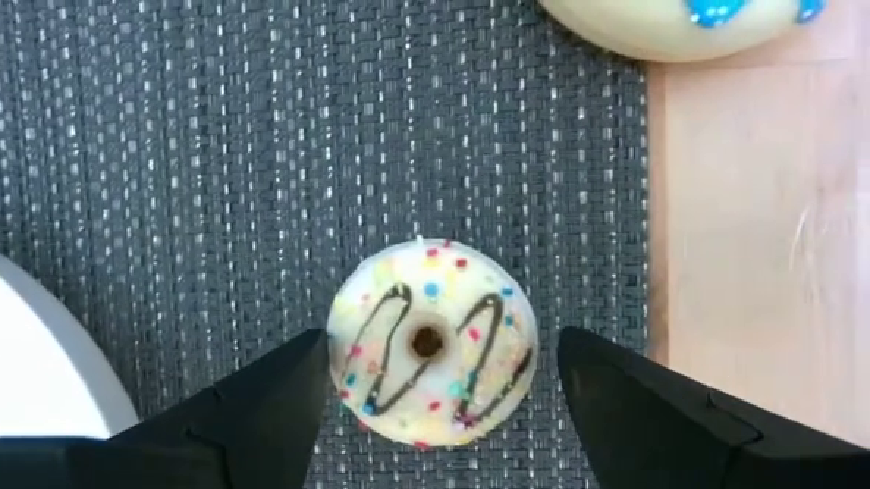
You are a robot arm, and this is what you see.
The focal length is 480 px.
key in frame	False
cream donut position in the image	(430, 341)
